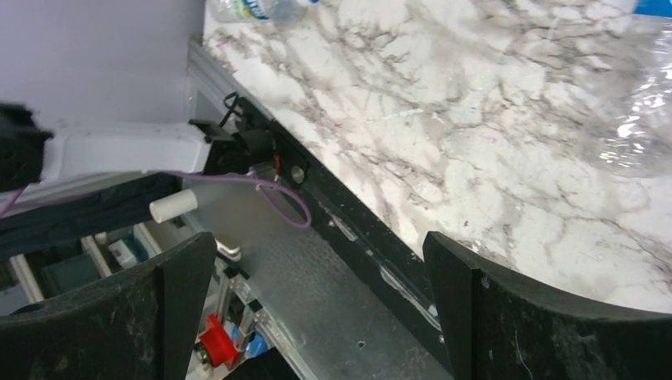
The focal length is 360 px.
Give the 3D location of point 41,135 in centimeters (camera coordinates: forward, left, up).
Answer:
(34.0, 28.6, 5.3)

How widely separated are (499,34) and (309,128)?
30.4 cm

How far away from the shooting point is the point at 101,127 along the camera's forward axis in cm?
40.3

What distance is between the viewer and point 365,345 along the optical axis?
2.119 feet

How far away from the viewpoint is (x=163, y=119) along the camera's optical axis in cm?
81.1

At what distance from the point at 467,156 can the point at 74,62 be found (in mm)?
663

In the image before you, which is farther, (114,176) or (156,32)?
(114,176)

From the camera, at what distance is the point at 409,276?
517 mm

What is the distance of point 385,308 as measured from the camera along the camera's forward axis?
0.57m

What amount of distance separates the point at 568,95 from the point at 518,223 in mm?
137

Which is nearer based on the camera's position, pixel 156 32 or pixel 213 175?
pixel 213 175

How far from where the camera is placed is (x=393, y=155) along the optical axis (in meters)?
0.47

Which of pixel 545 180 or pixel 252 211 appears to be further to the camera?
pixel 252 211

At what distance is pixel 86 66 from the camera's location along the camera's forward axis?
62.5cm

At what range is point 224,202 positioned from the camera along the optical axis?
86.2 centimetres

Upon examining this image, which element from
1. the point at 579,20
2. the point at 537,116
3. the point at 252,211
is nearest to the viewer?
the point at 579,20

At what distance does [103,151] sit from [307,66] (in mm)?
286

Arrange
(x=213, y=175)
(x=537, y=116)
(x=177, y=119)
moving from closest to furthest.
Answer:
(x=537, y=116) → (x=213, y=175) → (x=177, y=119)

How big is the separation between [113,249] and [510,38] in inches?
100.60

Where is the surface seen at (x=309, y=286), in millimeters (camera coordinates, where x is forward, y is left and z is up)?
(718, 54, -196)

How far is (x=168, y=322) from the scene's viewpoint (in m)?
0.10

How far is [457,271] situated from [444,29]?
32.5cm

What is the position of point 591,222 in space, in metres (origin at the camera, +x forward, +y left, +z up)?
(0.330, -0.238, -0.031)
